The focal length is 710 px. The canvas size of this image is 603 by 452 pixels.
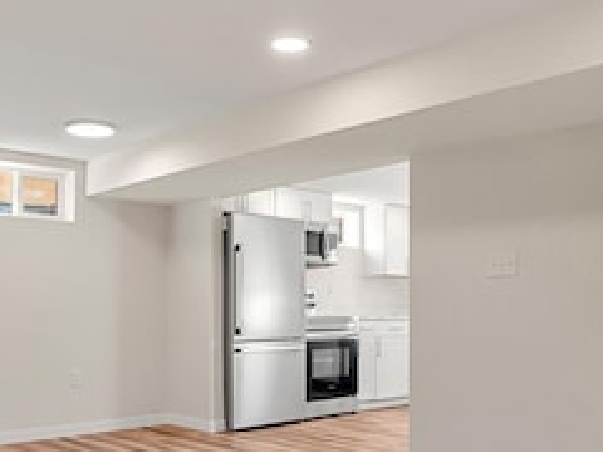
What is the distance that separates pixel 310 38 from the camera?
3.34 metres

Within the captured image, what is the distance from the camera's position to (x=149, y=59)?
360 centimetres

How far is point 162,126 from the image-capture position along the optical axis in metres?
4.89

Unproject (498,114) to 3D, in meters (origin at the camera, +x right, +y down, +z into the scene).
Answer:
(0.93, -0.51, 3.52)

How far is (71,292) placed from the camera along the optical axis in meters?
5.76

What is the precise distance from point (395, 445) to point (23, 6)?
12.6 feet

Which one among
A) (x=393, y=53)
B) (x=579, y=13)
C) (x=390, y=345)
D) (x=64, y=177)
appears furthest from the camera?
(x=390, y=345)

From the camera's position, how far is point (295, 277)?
646cm

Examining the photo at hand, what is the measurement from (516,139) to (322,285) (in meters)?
4.14

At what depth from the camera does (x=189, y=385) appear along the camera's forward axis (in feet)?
20.1

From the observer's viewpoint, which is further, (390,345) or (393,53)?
(390,345)

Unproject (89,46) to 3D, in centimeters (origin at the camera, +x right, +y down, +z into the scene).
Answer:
(-101, -83, 344)

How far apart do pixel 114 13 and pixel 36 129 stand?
6.92ft

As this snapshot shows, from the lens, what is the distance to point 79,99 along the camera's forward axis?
4.25 metres

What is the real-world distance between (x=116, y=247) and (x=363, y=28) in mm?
3582

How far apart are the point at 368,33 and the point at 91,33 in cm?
124

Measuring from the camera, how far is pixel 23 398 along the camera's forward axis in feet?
17.6

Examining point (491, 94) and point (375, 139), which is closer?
point (491, 94)

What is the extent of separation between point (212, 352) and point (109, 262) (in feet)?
3.85

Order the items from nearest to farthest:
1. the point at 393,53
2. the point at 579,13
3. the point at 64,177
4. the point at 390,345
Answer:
the point at 579,13 → the point at 393,53 → the point at 64,177 → the point at 390,345

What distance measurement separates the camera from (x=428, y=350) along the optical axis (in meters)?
4.22

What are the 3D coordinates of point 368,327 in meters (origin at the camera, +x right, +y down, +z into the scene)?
(0.70, 1.11, 7.58)
